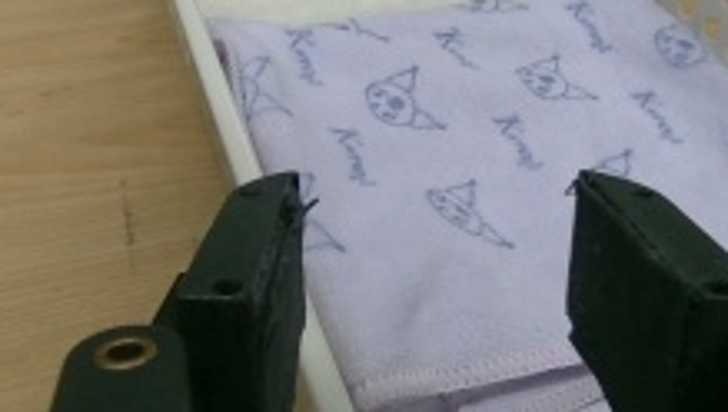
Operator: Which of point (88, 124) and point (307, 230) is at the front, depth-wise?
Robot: Between point (88, 124) and point (307, 230), the one that comes first in depth is point (307, 230).
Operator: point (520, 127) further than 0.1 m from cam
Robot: yes
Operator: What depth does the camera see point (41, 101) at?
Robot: The camera is separated from point (41, 101) by 0.281 m.
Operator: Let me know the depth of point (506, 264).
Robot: From the viewpoint of this photo, point (506, 264) is 0.210 m away.
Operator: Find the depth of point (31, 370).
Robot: The camera is separated from point (31, 370) by 0.212 m.
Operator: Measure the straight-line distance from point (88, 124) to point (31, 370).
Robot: The 3D distance between point (88, 124) and point (31, 370) comes to 0.102 m.
